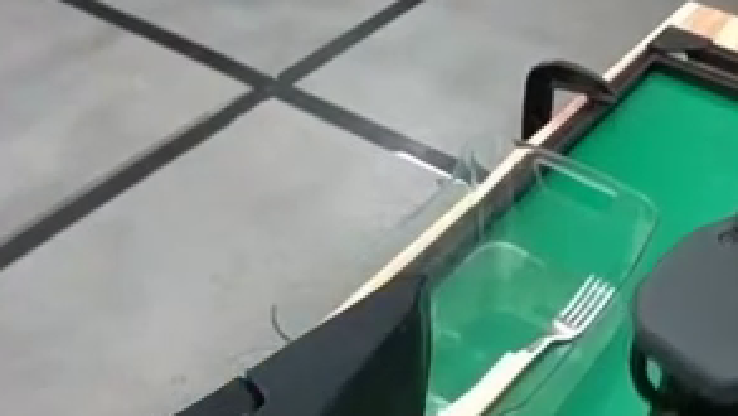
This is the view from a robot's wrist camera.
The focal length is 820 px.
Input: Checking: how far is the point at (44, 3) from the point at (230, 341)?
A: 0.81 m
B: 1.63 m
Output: B
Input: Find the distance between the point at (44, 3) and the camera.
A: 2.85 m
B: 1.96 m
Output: A
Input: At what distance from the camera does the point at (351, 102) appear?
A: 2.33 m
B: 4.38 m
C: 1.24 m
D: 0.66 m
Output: A
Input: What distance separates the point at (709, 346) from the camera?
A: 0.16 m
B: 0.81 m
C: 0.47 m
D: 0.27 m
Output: D
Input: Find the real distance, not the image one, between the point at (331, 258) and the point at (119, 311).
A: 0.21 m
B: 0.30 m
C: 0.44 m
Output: C
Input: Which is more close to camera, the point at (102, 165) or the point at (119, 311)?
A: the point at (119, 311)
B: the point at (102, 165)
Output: A
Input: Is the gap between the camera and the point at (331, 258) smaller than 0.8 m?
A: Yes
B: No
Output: B
